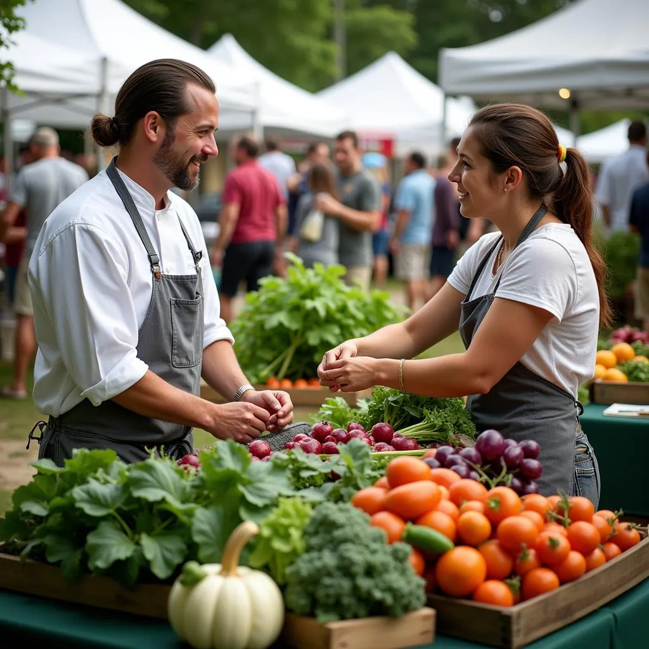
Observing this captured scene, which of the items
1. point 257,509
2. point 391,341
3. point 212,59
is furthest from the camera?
point 212,59

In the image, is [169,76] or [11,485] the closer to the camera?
[169,76]

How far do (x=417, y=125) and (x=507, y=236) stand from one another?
54.6ft

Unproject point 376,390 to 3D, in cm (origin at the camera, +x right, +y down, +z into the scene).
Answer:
(17, 21, 306)

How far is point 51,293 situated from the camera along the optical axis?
8.63 ft

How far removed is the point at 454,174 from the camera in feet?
9.02

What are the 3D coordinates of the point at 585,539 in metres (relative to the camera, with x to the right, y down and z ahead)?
(0.56, 0.46, 2.03)

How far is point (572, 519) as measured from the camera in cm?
209

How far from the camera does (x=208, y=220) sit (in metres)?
18.7

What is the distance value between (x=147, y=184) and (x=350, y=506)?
1376 mm

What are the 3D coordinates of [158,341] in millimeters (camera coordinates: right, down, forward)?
(-484, 49, 2764)

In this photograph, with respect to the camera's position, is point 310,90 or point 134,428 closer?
point 134,428

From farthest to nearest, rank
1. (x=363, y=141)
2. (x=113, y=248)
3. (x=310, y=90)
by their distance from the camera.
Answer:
(x=310, y=90) → (x=363, y=141) → (x=113, y=248)

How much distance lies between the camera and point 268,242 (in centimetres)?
933

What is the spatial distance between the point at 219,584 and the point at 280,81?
14.4 metres

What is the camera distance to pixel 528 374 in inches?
103

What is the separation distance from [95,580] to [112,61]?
23.9 feet

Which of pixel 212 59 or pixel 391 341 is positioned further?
pixel 212 59

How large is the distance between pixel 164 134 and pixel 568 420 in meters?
1.43

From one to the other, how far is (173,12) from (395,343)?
23.8 meters

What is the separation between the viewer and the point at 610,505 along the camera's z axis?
174 inches

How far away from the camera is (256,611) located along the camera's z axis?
5.64 feet

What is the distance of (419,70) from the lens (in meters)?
40.7
